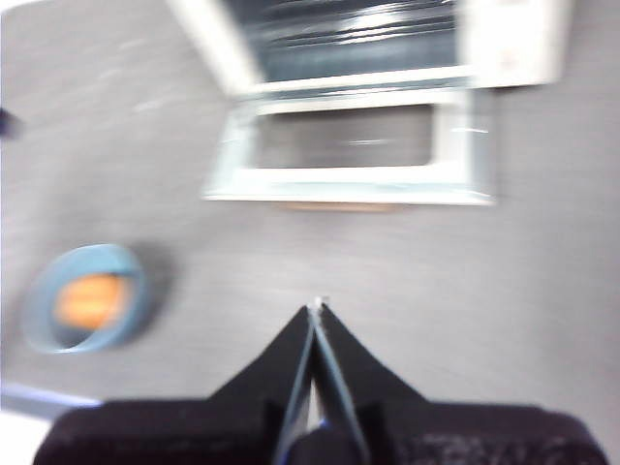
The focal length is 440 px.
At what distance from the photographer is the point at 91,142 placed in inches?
26.19

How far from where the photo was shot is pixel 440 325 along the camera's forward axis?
40.5 centimetres

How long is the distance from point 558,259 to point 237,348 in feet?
1.053

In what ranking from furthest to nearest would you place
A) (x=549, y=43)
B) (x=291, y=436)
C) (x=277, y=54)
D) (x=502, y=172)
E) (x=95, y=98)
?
1. (x=95, y=98)
2. (x=277, y=54)
3. (x=502, y=172)
4. (x=549, y=43)
5. (x=291, y=436)

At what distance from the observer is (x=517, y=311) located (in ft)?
1.287

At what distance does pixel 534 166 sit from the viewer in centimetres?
45.5

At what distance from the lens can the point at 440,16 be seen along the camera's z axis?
0.411m

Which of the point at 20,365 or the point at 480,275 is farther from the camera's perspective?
the point at 20,365

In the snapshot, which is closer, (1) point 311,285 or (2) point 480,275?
(2) point 480,275

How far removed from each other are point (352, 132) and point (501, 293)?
26.0 centimetres

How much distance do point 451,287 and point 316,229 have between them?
0.158m

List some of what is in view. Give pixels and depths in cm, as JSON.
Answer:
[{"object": "open oven door", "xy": [354, 145], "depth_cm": 53.2}, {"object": "potato", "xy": [90, 299], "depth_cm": 46.4}]

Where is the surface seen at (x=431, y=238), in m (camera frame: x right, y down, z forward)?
(0.117, 0.008, 0.448)

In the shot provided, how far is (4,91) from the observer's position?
31.57 inches

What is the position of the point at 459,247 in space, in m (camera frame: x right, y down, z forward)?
(0.141, 0.016, 0.435)

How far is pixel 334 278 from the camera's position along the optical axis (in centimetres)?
45.5

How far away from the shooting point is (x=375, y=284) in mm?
440

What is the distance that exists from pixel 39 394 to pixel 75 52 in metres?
0.611
